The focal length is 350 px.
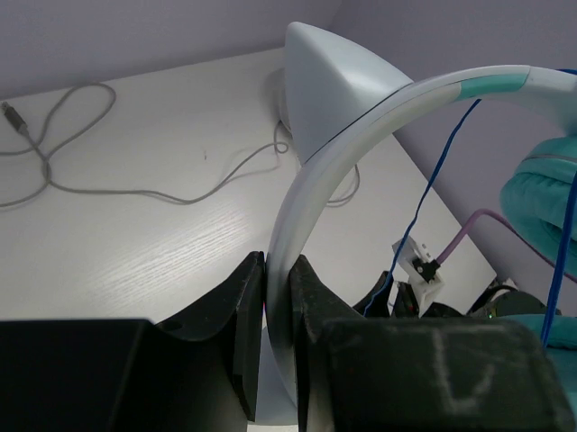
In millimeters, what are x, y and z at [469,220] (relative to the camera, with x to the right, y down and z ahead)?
(393, 0, 774)

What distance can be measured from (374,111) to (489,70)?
0.04m

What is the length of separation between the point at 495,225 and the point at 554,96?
0.73 meters

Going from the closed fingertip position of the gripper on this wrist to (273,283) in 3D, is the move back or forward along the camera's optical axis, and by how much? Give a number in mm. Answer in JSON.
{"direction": "back", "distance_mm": 27}

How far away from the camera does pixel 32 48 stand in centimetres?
46.8

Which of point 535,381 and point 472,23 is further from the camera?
point 472,23

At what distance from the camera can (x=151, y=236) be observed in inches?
19.94

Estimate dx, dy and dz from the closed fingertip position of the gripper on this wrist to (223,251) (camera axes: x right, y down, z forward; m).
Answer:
(-0.099, 0.031, 0.394)

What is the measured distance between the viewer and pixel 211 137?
61.7 cm

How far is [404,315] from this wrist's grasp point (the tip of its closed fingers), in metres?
0.27

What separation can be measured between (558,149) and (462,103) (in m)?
0.66

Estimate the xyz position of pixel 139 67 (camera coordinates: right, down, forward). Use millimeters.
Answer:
(-263, -267, 605)

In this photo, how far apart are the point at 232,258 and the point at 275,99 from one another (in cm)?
35.8

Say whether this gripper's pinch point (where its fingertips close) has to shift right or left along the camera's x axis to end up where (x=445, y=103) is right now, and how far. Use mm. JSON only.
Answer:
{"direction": "right", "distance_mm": 58}

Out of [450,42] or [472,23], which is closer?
[472,23]

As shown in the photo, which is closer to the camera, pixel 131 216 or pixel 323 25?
pixel 131 216

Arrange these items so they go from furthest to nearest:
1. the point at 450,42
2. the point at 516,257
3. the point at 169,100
1. the point at 516,257
2. the point at 450,42
3. the point at 169,100

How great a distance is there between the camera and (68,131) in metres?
0.52

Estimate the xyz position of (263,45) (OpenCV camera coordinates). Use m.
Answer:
(-0.060, -0.381, 0.761)

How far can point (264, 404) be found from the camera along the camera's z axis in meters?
0.15

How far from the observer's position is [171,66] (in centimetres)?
65.0

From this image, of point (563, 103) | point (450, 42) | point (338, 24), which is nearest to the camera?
point (563, 103)

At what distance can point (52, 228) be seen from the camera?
0.46 metres

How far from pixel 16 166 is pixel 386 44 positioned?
2.368 feet

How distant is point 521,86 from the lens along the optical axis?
0.12 metres

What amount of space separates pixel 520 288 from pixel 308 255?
520 mm

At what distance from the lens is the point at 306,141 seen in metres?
0.13
